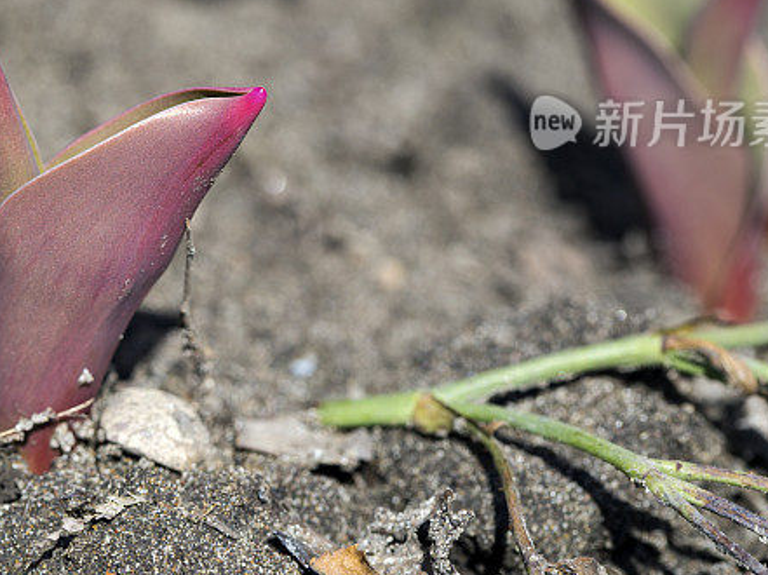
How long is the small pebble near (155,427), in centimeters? Roughly 2.0cm at its longest.
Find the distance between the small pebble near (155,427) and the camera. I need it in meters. I'd estimate 0.282m.
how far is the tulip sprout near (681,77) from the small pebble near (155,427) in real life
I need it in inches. About 4.8in, straight-line.
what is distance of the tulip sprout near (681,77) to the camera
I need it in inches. Maybe 12.7in.
